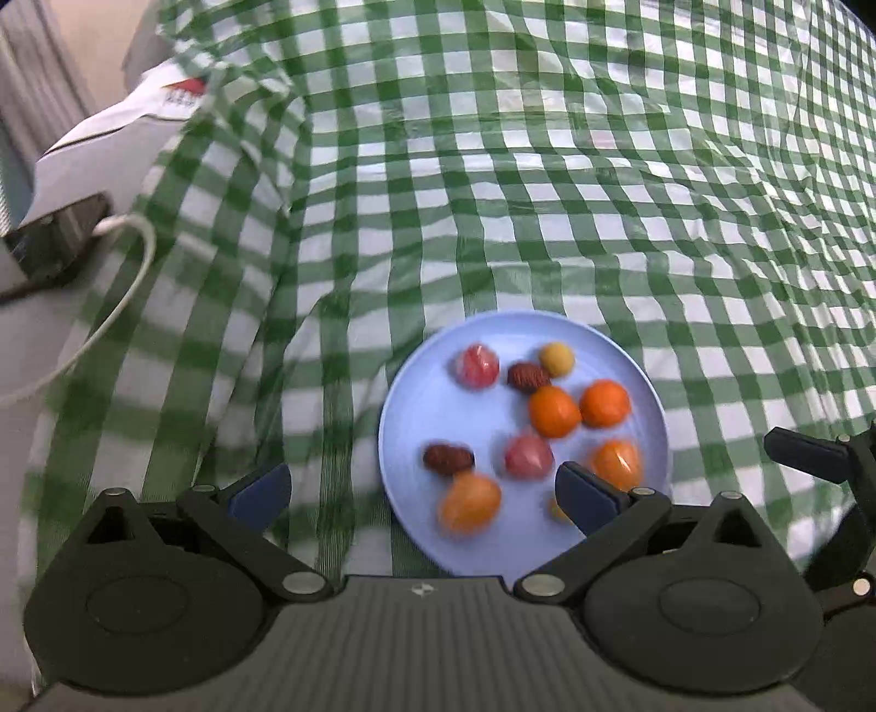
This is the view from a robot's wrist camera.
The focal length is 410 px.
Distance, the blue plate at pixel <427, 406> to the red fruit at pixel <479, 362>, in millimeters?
47 mm

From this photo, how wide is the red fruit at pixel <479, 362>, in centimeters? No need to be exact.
Around 3 cm across.

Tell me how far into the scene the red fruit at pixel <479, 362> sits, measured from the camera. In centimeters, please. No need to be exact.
28 cm.

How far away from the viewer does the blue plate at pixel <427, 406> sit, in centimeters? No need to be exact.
Roughly 28 cm.

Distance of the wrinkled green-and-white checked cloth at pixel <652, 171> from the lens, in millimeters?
I'd estimate 421 mm.

